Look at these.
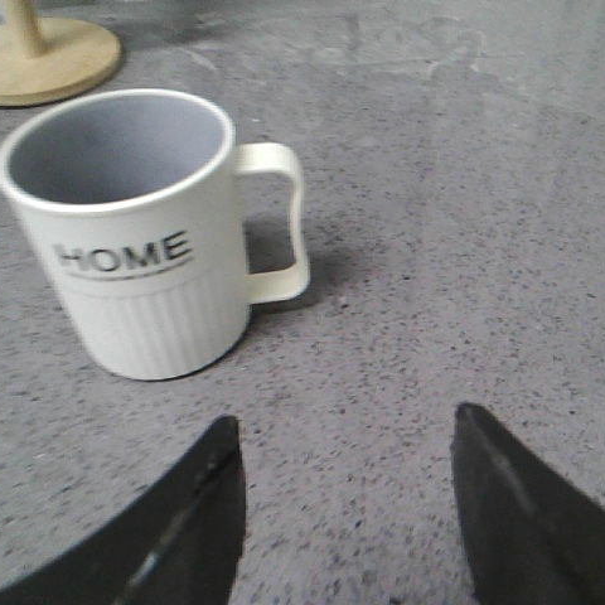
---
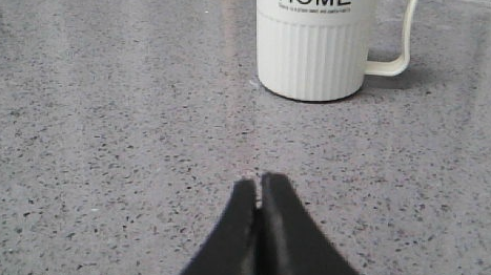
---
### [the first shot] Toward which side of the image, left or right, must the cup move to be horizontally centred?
right

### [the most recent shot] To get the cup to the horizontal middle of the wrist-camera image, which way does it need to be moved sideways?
left

